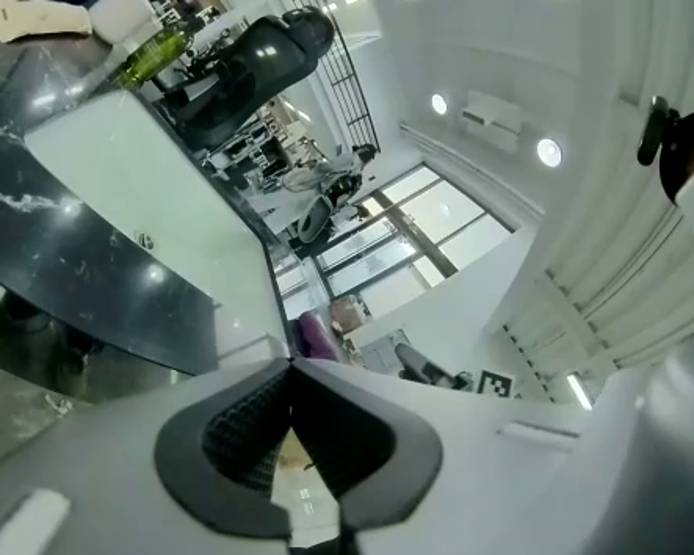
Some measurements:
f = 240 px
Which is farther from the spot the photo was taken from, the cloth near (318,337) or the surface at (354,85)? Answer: surface at (354,85)
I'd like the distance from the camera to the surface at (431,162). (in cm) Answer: 630.0
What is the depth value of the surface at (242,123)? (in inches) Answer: 29.7
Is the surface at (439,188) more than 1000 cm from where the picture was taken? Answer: No
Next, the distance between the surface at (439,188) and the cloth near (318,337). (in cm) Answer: 668.1
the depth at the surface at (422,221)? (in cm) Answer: 581.9
